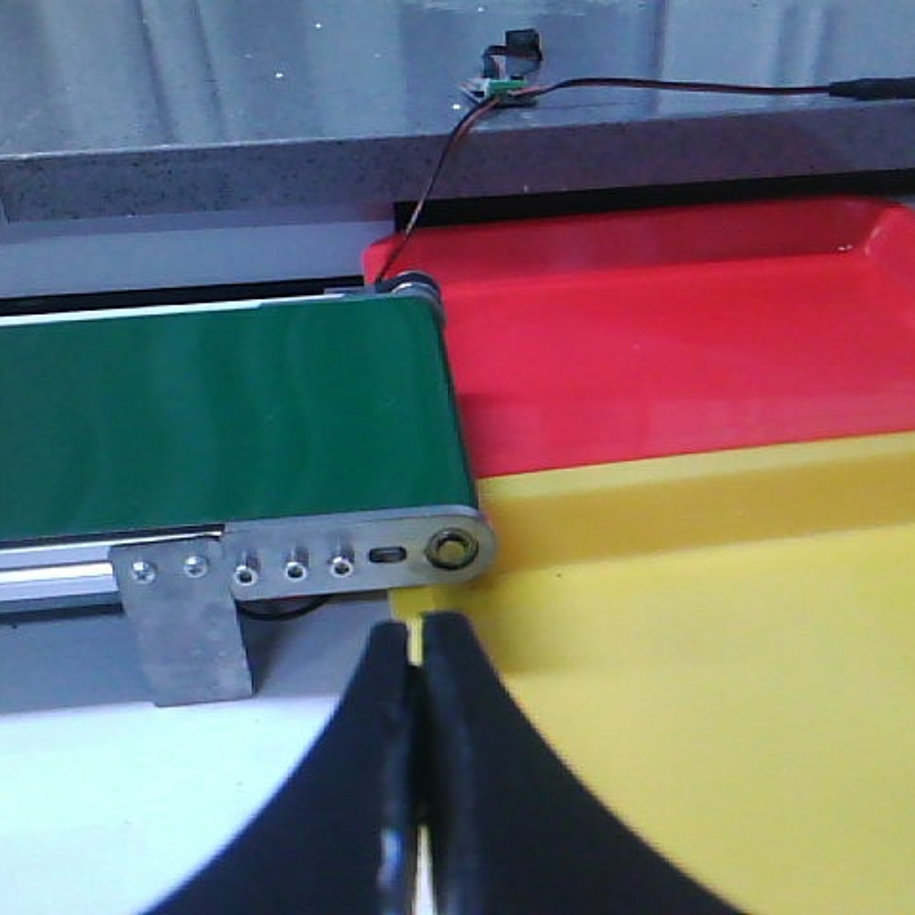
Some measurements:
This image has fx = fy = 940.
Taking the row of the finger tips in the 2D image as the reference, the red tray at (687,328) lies above it.
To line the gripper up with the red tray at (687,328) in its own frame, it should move 14 cm to the right and 5 cm down.
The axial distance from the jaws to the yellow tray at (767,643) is 18 cm.
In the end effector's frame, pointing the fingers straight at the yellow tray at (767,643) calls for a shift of 12 cm to the right and 11 cm down.
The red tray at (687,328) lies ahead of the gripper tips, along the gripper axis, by 41 cm.
